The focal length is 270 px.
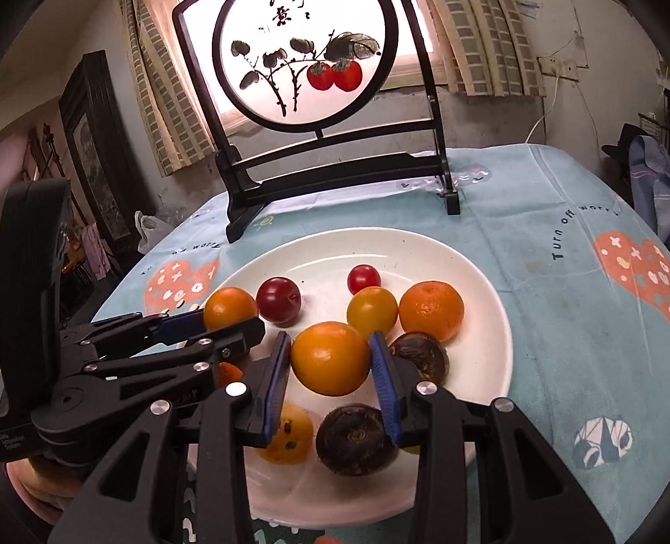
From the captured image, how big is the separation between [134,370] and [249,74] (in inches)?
16.67

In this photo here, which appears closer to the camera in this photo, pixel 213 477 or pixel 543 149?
pixel 213 477

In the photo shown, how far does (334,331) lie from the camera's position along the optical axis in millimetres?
112

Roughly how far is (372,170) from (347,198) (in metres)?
0.063

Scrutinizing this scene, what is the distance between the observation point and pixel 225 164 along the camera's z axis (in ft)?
1.293

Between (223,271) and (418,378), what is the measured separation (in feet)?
0.995

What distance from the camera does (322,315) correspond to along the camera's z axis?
8.93 inches

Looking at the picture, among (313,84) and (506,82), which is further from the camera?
(506,82)

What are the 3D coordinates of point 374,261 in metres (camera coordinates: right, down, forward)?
(0.038, -0.010, 0.252)

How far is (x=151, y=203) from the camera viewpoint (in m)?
1.305

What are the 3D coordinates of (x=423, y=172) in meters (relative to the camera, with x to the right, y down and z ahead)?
(0.127, -0.143, 0.348)

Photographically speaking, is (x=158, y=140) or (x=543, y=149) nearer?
(x=543, y=149)

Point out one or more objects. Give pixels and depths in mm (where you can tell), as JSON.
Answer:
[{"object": "white plate", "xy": [422, 258], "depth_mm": 227}, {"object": "round painted screen", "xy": [331, 163]}, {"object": "red plum", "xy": [279, 300], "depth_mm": 210}, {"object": "yellow fruit", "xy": [372, 310], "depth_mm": 175}, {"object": "cherry tomato", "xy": [364, 278], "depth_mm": 216}, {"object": "blue patterned tablecloth", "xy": [594, 314]}]

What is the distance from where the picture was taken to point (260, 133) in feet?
3.179

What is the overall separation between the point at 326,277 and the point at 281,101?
0.921 feet

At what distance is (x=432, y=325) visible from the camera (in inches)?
6.06

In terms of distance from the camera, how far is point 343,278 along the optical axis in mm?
253

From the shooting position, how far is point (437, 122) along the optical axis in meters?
0.286
